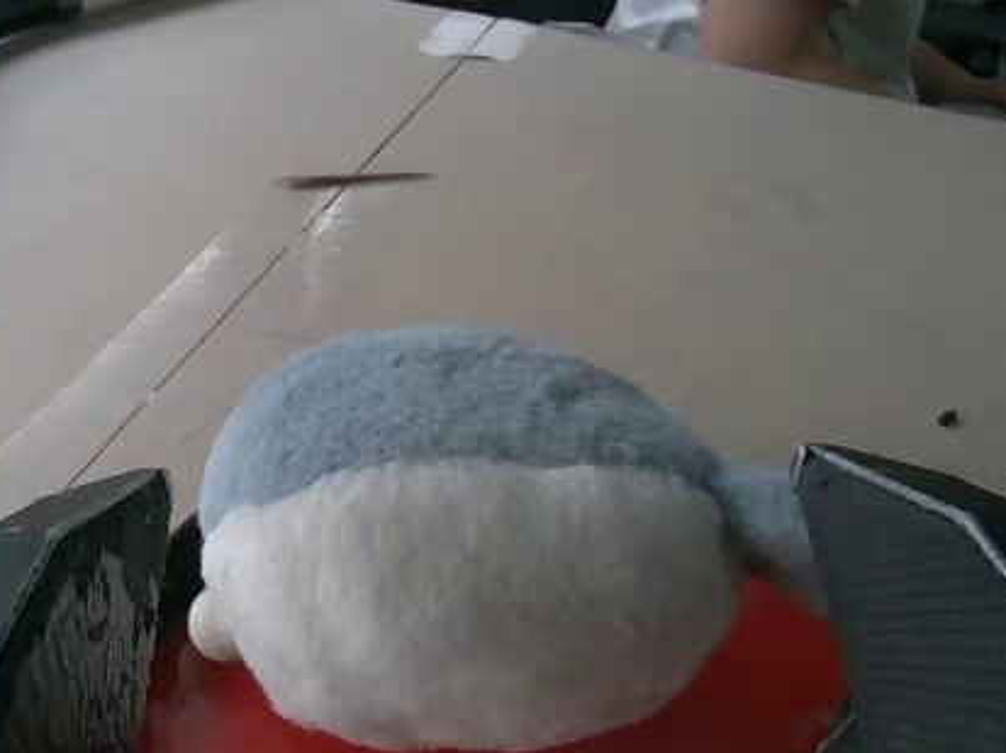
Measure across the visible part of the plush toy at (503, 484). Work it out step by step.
Physical span ≈ 5.9 cm
Edge pixels: (503, 332), (503, 749)
Span in pixels = 749 - 332 = 417 px
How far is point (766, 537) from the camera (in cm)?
12.0
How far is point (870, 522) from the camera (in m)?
0.09
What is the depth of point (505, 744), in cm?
13.2
